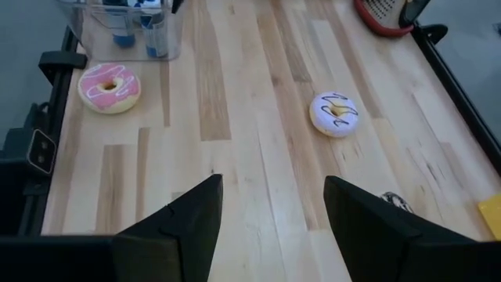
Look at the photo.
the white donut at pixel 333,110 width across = 82 mm
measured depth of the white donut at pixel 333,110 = 431 mm
